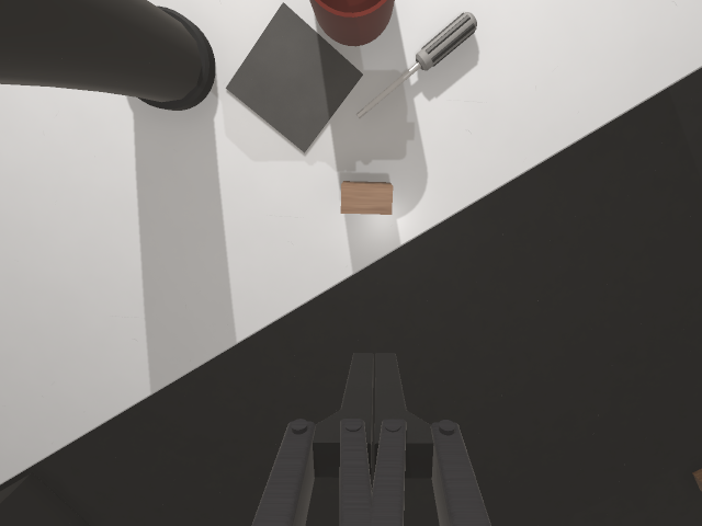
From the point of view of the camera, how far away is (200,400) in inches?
60.91

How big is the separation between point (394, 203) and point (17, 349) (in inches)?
19.34

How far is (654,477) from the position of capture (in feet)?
5.218

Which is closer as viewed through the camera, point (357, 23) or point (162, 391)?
point (357, 23)

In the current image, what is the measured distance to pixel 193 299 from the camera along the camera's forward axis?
47.6 cm

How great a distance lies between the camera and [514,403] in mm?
1509

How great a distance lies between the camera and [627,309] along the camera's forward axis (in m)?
1.382

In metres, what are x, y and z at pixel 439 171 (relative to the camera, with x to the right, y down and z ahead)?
(0.098, -0.100, 0.423)

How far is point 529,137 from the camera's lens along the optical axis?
409 mm

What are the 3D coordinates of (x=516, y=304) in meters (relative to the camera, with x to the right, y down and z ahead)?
(0.605, 0.149, 1.391)

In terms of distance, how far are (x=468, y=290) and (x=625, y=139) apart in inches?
27.71

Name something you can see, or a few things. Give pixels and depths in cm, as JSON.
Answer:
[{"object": "block", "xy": [366, 197], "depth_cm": 38.9}, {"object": "tile", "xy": [294, 78], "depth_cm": 40.1}, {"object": "screwdriver", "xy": [432, 53], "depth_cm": 37.3}]

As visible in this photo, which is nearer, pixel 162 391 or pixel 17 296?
pixel 17 296

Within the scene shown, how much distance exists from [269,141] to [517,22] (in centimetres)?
27.8

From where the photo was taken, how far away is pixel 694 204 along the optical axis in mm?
1266

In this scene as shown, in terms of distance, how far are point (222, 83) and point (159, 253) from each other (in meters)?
0.200

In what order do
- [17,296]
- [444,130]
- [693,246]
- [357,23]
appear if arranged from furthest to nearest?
[693,246], [17,296], [444,130], [357,23]

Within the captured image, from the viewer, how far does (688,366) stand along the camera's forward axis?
56.65 inches
